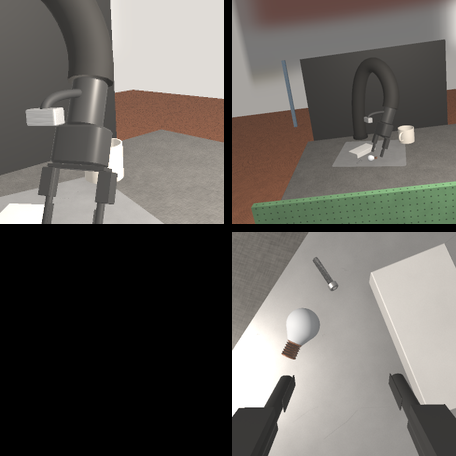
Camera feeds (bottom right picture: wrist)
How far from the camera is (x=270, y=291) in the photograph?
0.18 m

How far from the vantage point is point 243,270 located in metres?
0.19

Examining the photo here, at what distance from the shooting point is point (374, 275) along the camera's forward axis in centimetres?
15.4

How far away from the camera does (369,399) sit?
0.17m

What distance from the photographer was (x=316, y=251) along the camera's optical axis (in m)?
0.18

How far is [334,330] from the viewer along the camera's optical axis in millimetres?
175

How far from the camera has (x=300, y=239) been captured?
185mm

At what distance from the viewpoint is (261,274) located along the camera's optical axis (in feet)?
0.61

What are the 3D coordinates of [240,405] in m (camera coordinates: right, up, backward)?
(-0.101, -0.060, -0.176)

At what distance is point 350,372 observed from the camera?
17.1cm
